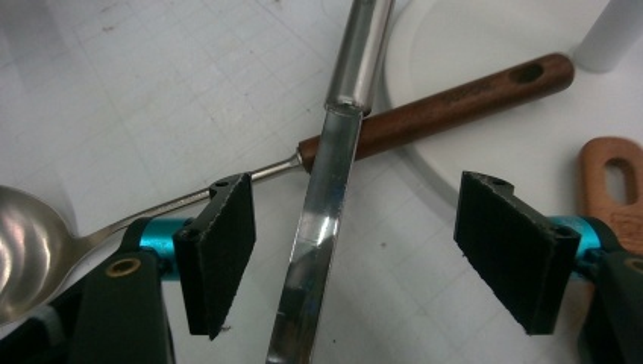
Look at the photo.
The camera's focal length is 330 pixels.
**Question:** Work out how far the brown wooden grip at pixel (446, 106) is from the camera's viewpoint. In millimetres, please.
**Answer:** 144 mm

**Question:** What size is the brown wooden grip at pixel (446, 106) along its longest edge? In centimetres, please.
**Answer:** 10 cm

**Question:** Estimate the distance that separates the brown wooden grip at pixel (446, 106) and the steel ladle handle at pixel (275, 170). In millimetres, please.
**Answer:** 82 mm

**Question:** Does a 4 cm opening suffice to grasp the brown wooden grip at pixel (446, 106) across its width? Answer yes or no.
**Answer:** yes

